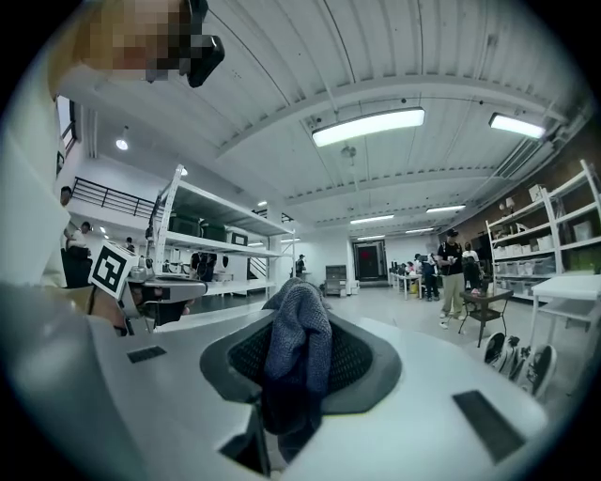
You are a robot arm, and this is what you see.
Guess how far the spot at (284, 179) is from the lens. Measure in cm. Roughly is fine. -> I'd estimate 270 centimetres.
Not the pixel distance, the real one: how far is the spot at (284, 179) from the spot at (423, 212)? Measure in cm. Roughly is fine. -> Looks like 438 centimetres.
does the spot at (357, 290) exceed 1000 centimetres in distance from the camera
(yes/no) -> no
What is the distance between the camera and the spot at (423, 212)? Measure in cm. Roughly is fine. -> 370 centimetres from the camera.
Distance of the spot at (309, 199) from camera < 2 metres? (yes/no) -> no
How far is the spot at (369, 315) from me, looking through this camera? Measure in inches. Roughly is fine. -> The camera is 120 inches from the spot at (369, 315).
